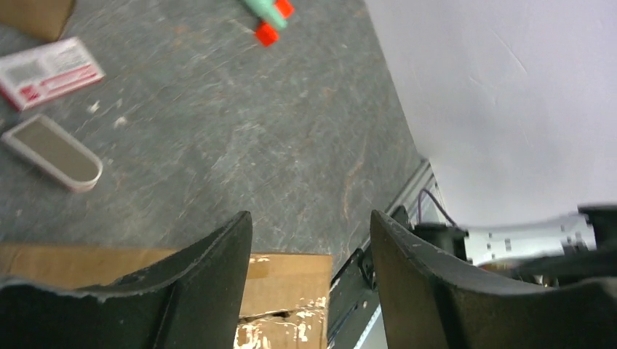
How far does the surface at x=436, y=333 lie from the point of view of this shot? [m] about 0.068 m
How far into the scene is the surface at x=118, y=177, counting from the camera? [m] about 0.298 m
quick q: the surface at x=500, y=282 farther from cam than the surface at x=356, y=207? no
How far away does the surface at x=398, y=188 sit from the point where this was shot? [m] about 0.696 m
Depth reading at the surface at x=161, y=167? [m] about 0.328 m
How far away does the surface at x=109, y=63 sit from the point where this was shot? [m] about 0.303 m
